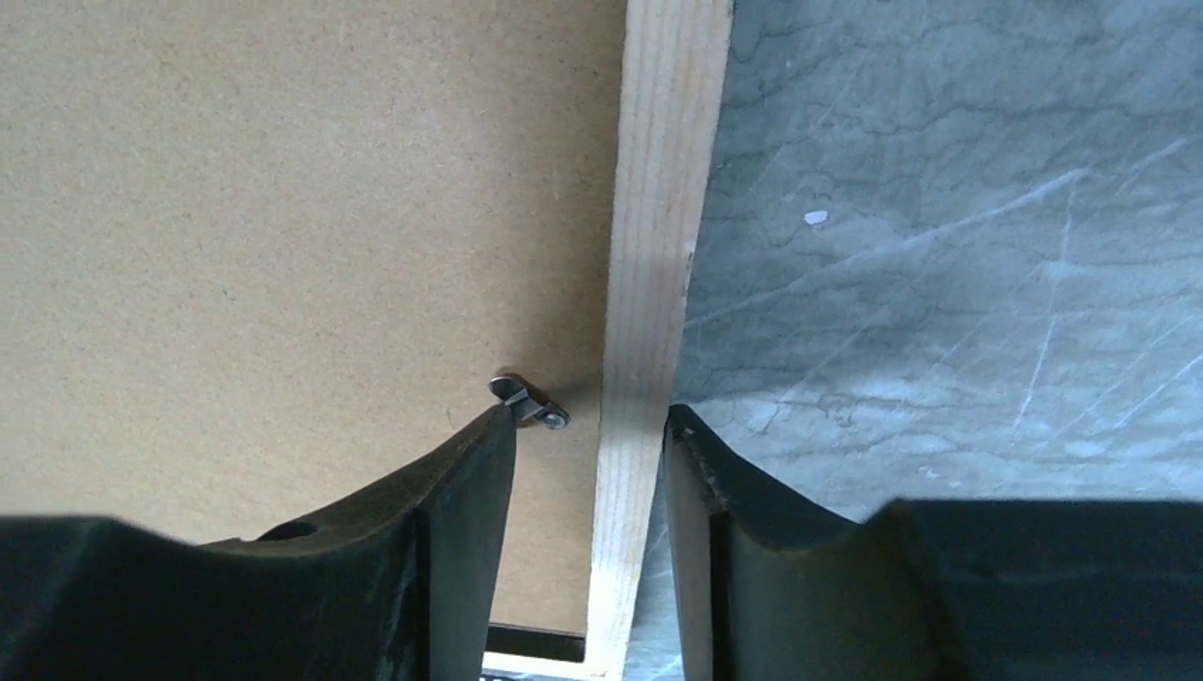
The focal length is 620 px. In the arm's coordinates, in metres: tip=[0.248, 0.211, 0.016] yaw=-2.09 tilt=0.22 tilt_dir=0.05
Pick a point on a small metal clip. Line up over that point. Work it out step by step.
Small metal clip: pixel (519, 396)
Spot straight below the gripper: (590, 408)
Gap right in the picture: about -0.016 m
Gap up in the picture: about 0.004 m
Picture right, in the arm's axes = (cos(yaw), sin(yaw)) = (cos(-2.09), sin(-2.09)) = (-0.496, -0.868)
Picture up, in the arm's axes = (-sin(yaw), cos(yaw)) = (0.868, -0.496)
Move = gap right * picture right + gap up * picture up = -0.016 * (-0.496, -0.868) + 0.004 * (0.868, -0.496) = (0.011, 0.012) m
Target = tip + move = (0.248, 0.211) + (0.011, 0.012) = (0.259, 0.223) m
Distance to move = sqrt(0.011^2 + 0.012^2) = 0.016 m
Lined up to begin with (within 0.02 m)? 0.016 < 0.02, so yes
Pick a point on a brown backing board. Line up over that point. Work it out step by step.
Brown backing board: pixel (307, 185)
Spot straight below the gripper: (590, 408)
Gap right in the picture: about -0.053 m
Gap up in the picture: about 0.057 m
Picture right, in the arm's axes = (cos(yaw), sin(yaw)) = (cos(-2.09), sin(-2.09)) = (-0.496, -0.868)
Picture up, in the arm's axes = (-sin(yaw), cos(yaw)) = (0.868, -0.496)
Move = gap right * picture right + gap up * picture up = -0.053 * (-0.496, -0.868) + 0.057 * (0.868, -0.496) = (0.076, 0.018) m
Target = tip + move = (0.248, 0.211) + (0.076, 0.018) = (0.324, 0.229) m
Distance to move = sqrt(0.076^2 + 0.018^2) = 0.078 m
Lined up to begin with (within 0.02 m)? 0.078 >= 0.02, so no
